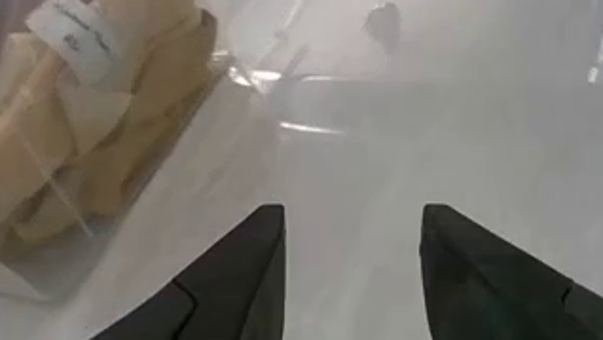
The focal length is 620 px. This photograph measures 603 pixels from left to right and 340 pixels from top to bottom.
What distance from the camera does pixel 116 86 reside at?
0.336 meters

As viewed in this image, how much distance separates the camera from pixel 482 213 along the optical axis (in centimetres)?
26.0

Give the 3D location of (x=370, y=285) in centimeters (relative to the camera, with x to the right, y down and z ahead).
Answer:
(2.9, 4.7, 25.7)

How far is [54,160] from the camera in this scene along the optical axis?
1.002 ft

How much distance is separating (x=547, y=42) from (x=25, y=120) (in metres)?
0.265

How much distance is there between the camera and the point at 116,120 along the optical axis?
1.117ft

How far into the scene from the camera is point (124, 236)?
33.8 centimetres

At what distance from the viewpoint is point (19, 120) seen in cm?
28.5

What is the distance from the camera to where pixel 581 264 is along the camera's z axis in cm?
22.8

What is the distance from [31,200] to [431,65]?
0.221 metres

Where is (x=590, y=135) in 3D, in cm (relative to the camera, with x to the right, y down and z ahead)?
(12.6, -1.5, 26.7)

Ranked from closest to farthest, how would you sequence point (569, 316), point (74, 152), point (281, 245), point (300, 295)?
point (569, 316) → point (281, 245) → point (300, 295) → point (74, 152)

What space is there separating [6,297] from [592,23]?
0.346 m

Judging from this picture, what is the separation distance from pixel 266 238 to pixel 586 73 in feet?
0.837

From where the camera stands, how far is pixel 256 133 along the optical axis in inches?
14.04

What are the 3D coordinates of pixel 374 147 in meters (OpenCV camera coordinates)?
(0.037, -0.012, 0.312)

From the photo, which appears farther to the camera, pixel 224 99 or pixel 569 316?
pixel 224 99

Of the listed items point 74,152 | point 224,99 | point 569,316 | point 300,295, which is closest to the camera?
point 569,316

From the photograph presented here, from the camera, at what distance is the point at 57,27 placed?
1.000 feet

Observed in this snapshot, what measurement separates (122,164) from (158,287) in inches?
3.27

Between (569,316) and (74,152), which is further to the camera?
(74,152)

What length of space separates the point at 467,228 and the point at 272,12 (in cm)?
38.5

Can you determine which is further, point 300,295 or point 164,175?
point 164,175
